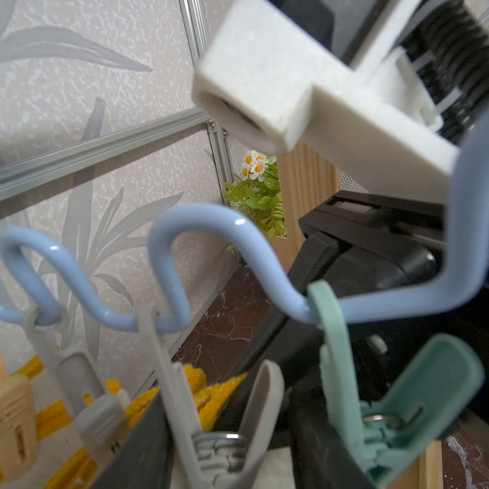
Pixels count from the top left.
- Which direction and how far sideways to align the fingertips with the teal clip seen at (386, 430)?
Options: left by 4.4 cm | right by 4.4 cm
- right by 4.4 cm
